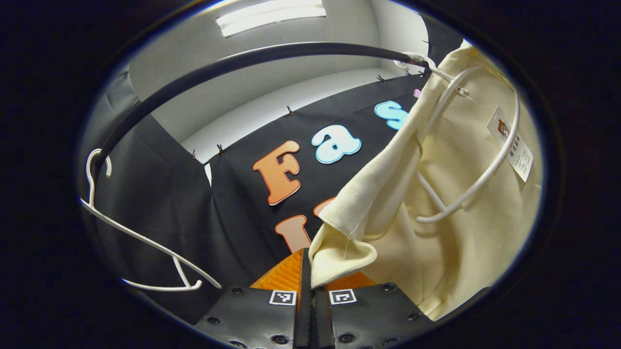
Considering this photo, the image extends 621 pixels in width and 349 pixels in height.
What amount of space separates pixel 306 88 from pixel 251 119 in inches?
33.81

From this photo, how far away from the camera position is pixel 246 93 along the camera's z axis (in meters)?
1.59

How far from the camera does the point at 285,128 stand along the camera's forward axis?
0.93m

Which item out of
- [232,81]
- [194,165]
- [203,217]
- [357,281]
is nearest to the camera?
[357,281]

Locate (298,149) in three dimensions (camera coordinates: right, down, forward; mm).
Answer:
(-64, -166, 821)

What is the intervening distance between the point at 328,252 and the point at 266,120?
1573 mm

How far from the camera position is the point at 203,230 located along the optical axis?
1.969 ft

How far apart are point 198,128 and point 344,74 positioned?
2207 millimetres

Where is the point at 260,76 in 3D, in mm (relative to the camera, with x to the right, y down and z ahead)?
(-614, -1383, 1459)

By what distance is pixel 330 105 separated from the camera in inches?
36.78

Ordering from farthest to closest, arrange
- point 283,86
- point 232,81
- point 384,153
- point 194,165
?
point 283,86 > point 232,81 > point 194,165 > point 384,153

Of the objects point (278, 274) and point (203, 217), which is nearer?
point (278, 274)

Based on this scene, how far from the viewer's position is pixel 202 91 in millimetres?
1209

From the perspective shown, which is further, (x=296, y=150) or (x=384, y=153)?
(x=296, y=150)

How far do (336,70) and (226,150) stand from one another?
2041mm

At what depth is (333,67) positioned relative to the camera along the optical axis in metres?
1.72

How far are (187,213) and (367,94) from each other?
1324 mm

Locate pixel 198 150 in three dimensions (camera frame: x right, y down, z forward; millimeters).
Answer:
(-1304, -346, 1446)

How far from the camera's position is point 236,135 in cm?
141.3

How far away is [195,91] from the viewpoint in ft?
3.80

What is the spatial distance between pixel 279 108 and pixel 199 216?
1430 millimetres

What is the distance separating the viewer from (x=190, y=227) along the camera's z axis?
53.3 centimetres

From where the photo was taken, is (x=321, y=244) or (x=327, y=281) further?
(x=321, y=244)
